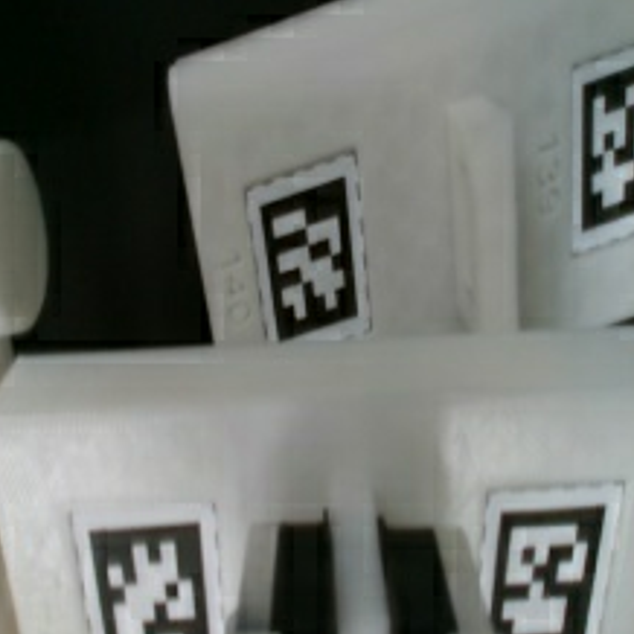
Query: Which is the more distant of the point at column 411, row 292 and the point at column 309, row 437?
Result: the point at column 411, row 292
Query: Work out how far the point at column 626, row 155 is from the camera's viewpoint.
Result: The depth is 10.7cm.
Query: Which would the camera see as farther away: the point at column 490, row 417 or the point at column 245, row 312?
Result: The farther one is the point at column 245, row 312.
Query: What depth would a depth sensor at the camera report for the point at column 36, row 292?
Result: The depth is 9.3cm.
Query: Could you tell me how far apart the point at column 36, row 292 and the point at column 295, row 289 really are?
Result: approx 5.4cm
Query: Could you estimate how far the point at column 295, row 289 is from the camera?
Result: That's 11.0cm.
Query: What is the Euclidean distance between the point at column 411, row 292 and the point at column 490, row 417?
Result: Roughly 4.3cm in a straight line.
